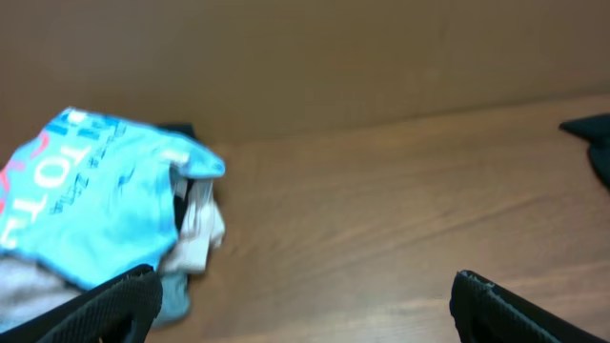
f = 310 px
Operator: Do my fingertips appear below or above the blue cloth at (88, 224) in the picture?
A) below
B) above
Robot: A
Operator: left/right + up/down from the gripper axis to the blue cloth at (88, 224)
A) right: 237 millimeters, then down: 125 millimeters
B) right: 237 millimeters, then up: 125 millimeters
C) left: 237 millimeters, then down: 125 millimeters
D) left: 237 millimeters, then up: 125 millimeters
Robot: C
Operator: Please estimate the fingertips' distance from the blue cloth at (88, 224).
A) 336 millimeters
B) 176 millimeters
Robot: A
